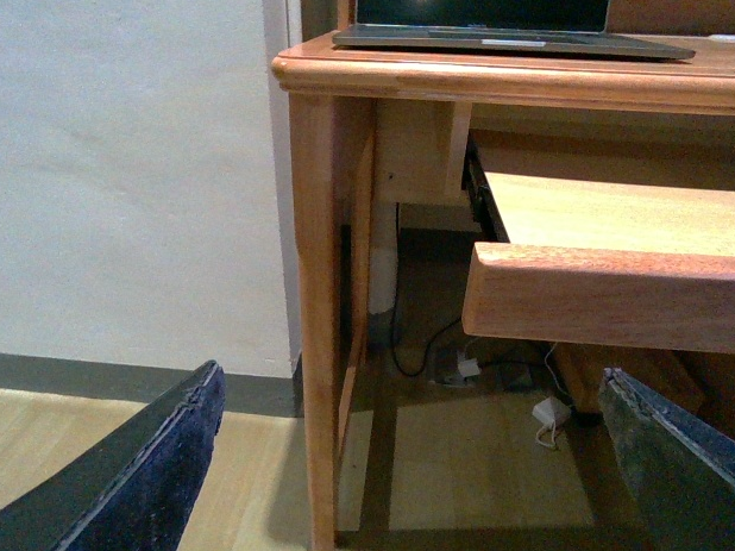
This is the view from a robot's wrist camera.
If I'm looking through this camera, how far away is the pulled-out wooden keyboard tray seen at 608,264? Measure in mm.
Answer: 224 millimetres
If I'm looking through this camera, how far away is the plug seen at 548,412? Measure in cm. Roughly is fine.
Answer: 100 centimetres
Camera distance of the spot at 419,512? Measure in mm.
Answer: 817 millimetres
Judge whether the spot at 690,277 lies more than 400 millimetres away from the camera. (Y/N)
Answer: N
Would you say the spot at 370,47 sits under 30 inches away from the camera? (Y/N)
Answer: Y
